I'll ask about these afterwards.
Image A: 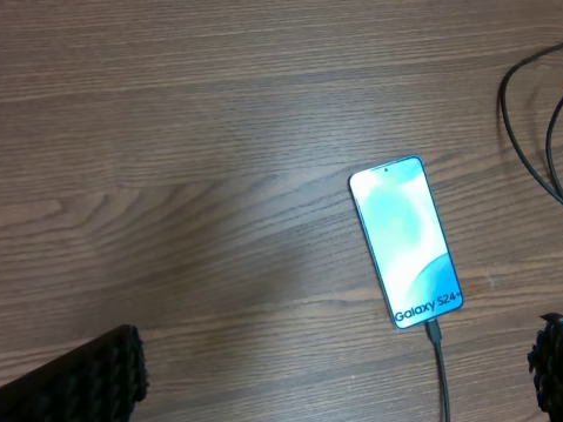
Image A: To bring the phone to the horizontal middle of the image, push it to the left.
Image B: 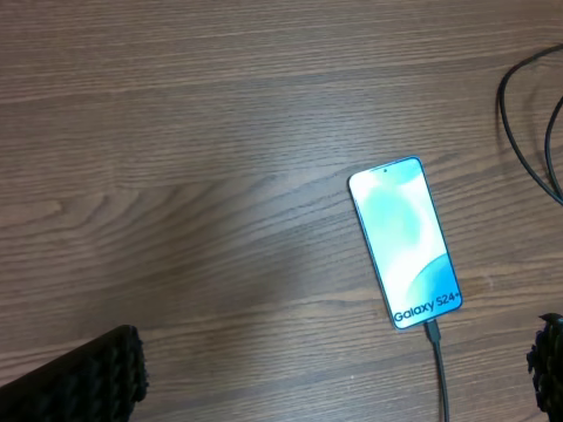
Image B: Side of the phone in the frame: right.
